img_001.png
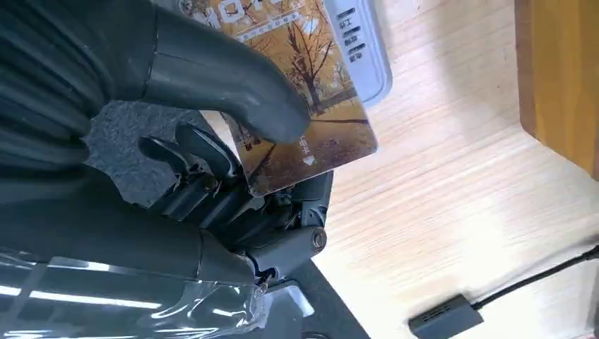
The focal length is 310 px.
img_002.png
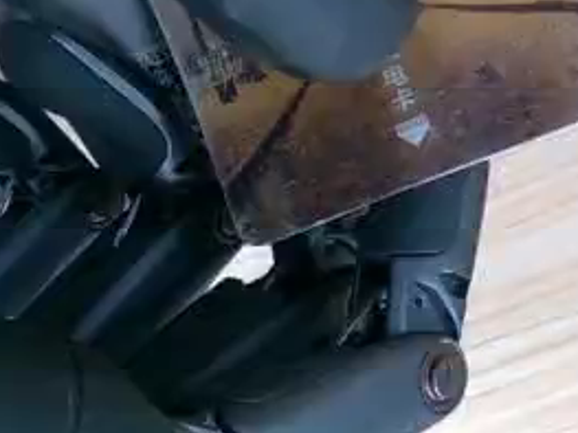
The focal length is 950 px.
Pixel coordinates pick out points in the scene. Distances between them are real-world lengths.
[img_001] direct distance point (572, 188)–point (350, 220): 208mm
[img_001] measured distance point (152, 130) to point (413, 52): 666mm
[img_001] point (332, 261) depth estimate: 290mm
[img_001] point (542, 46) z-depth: 168mm
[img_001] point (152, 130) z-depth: 706mm
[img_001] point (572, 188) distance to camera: 275mm
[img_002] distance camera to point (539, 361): 241mm
